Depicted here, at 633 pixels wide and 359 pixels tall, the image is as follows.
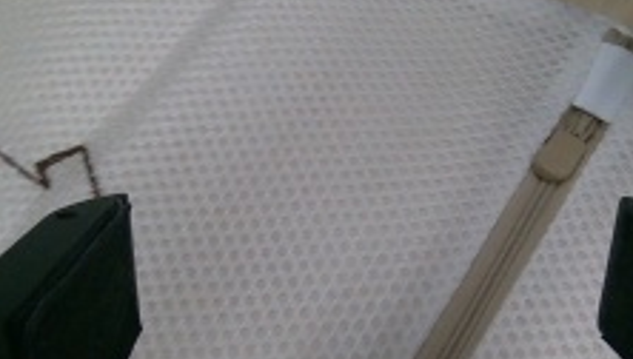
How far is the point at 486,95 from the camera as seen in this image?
0.192 metres

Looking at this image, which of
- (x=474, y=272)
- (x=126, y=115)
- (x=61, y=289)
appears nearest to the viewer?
(x=61, y=289)

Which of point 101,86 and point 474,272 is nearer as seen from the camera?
point 474,272

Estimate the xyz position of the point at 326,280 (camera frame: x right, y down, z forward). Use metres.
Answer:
(0.003, 0.028, 0.167)

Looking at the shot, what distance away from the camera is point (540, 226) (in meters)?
0.174

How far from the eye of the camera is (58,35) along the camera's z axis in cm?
20.5

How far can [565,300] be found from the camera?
164 mm

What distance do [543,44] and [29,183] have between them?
0.164 metres

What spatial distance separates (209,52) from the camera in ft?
0.649

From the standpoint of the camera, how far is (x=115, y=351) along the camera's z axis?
0.091m

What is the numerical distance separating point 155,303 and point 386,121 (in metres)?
0.085

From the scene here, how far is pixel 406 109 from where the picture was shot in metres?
0.190

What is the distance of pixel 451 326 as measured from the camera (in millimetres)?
162

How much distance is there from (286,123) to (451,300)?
7.1 centimetres

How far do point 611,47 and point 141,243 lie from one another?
0.519 ft

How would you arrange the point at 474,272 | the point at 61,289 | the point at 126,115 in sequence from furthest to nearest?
the point at 126,115 → the point at 474,272 → the point at 61,289

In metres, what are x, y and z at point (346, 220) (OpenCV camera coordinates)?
(0.008, 0.012, 0.174)

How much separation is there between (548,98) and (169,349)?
0.134 m

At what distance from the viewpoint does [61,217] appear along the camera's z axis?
0.304 feet

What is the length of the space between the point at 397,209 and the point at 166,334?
0.236 feet

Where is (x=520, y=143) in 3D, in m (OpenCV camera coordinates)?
(0.061, -0.010, 0.185)
